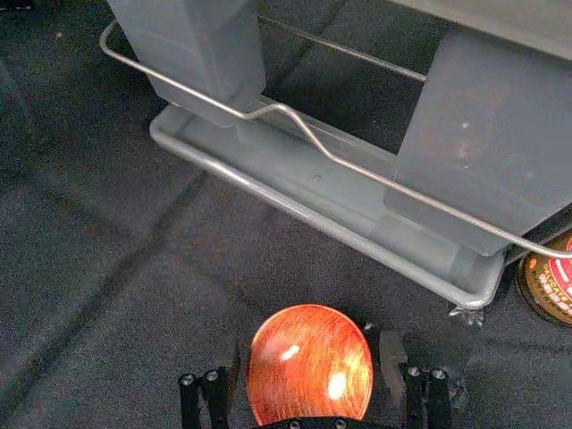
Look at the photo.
Work out whether pixel (148, 395) or pixel (229, 161) is the more distant one.

pixel (229, 161)

Which of the two, the spoon located at (308, 372) or pixel (149, 264), is further from the camera?

pixel (149, 264)

Looking at this photo, is pixel (92, 28) or pixel (327, 277) farther from where the picture was taken?

pixel (92, 28)

What is the distance between the camera and pixel (249, 141) in millimetres? Number only.

240

Can you tell how far pixel (557, 326) is from the camera in millimetres? Number only.

192

